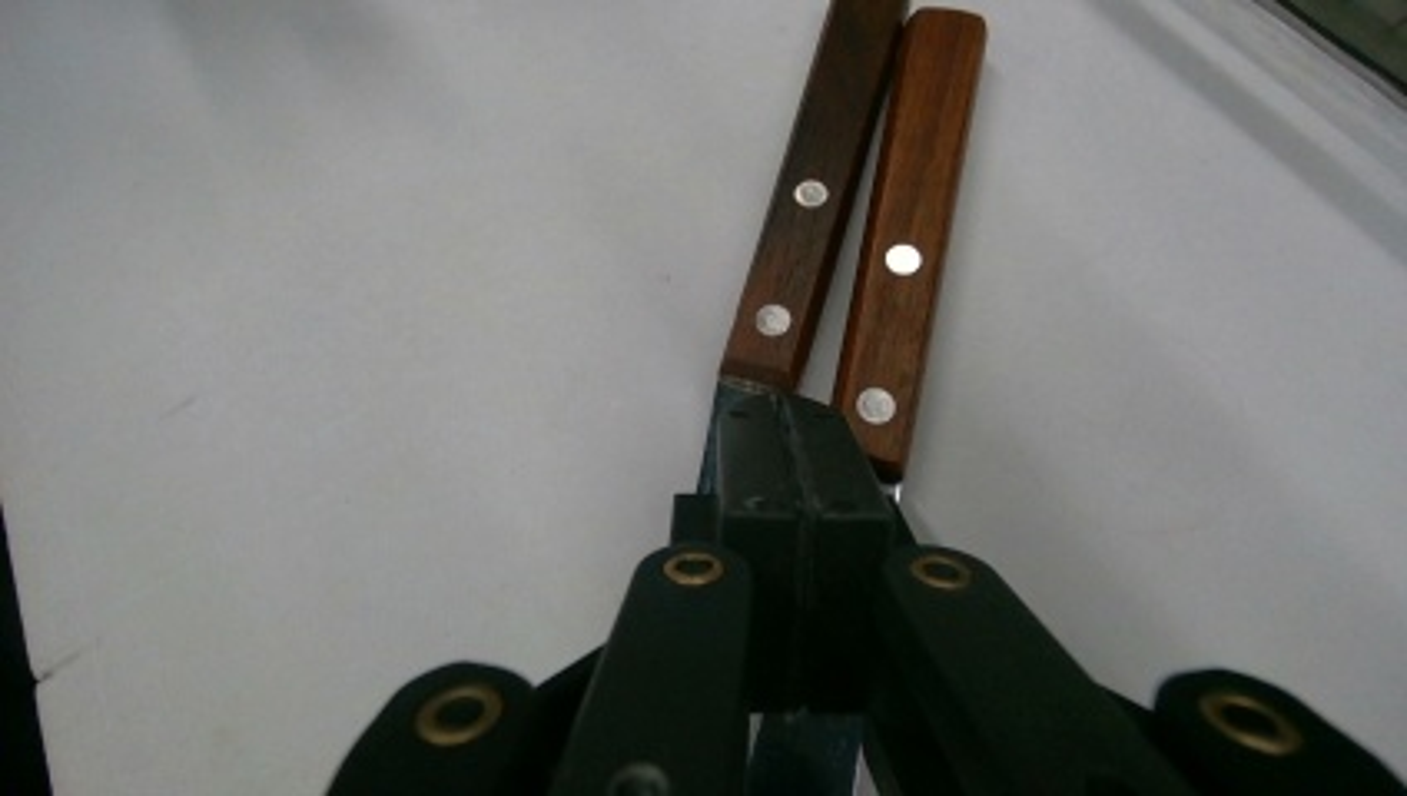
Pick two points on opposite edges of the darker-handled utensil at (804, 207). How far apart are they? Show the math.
Actual size ≈ 1.3 cm
Edge pixels: (773, 198), (846, 220)
Apparent size = √((846 - 773)² + (220 - 198)²) = 76 px
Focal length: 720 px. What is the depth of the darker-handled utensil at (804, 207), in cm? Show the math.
Distance from the camera = focal length × actual size / apparent size = 720 × 1.3 / 76 = 12.3 cm
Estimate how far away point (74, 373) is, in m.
0.132
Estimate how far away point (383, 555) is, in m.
0.115
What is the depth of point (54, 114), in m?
0.159
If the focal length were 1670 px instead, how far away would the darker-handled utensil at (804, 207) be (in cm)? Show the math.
Distance from the camera = focal length × actual size / apparent size = 1670 × 1.3 / 76 = 28.6 cm
